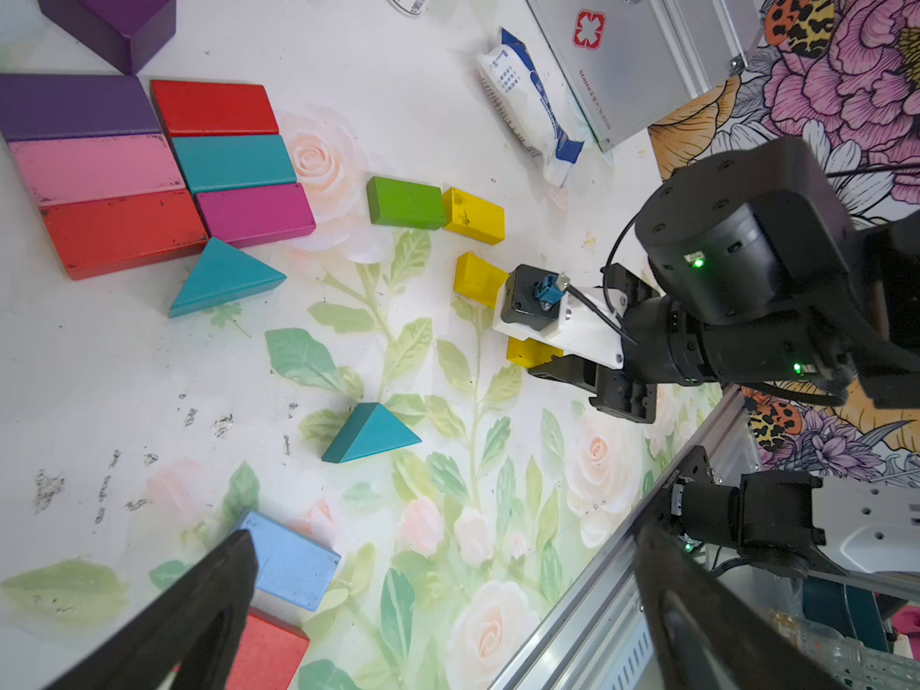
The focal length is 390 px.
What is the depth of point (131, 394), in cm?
19.3
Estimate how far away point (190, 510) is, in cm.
20.0
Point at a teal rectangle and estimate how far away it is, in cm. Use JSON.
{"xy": [233, 161], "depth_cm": 22.6}
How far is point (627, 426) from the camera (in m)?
0.45
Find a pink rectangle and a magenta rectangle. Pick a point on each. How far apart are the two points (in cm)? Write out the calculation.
Pink rectangle: at (96, 167), depth: about 18.8 cm
Magenta rectangle: at (257, 211), depth: about 23.0 cm
Offset across the image: about 5.8 cm
Depth offset = 23.0 - 18.8 = 4.2 cm
Distance = sqrt(offset across the image^2 + depth offset^2) = sqrt(5.8^2 + 4.2^2) = 7.2 cm
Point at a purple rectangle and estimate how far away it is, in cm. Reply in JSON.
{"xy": [69, 108], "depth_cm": 18.5}
